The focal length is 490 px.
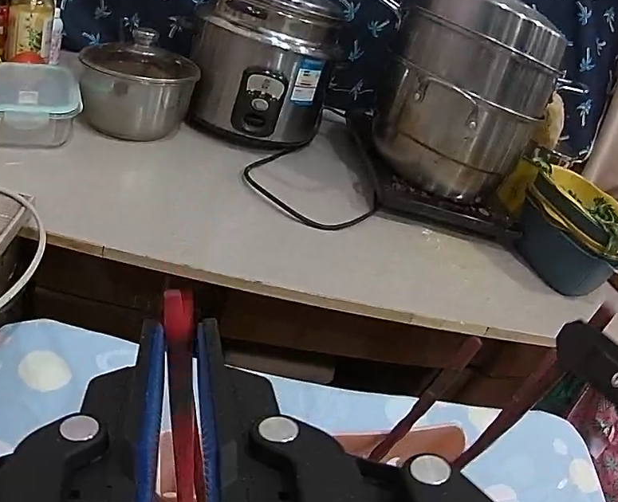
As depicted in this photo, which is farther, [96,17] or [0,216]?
[96,17]

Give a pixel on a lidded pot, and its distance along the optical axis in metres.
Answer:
[135,88], 0.633 metres

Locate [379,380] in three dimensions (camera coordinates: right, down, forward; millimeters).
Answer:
(152, 263, 981)

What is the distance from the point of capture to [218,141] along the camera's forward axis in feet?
2.55

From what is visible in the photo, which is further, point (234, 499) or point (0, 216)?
point (0, 216)

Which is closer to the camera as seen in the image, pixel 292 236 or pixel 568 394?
pixel 292 236

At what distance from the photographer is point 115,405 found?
86 millimetres

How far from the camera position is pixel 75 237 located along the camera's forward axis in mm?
474

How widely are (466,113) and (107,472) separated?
0.69 m

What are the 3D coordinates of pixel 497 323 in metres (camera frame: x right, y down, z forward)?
(0.258, 0.098, 0.623)

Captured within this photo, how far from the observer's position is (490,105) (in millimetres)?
658

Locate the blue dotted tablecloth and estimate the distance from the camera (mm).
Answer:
(35, 390), 355 mm

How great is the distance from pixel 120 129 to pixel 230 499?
0.69 meters

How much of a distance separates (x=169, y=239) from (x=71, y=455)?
48.0 centimetres

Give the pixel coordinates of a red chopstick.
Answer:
[177,315]

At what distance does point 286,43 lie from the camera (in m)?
0.69

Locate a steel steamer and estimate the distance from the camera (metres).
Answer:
(470,96), 0.655 metres

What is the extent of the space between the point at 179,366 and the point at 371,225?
0.62 meters

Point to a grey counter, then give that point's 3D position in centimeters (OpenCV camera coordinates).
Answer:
(179,199), at (-16.2, -6.5, 60.0)

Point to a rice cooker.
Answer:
(263, 60)

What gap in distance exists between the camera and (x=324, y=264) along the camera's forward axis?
1.948 ft

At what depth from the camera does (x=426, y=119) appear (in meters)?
0.71

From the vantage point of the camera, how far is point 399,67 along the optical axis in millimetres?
723
